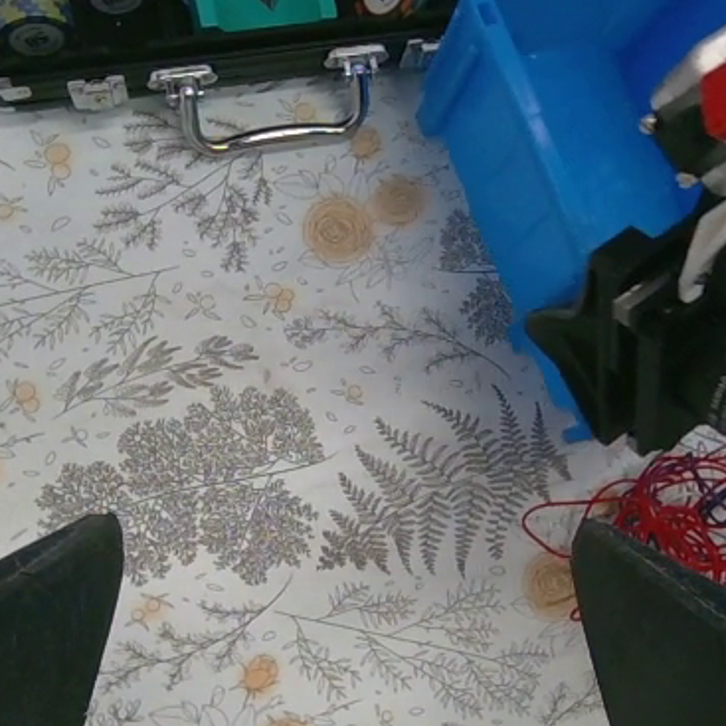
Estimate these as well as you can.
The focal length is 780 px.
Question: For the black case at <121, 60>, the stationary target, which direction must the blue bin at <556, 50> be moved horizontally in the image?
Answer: Left.

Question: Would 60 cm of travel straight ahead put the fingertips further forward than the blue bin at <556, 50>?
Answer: Yes.

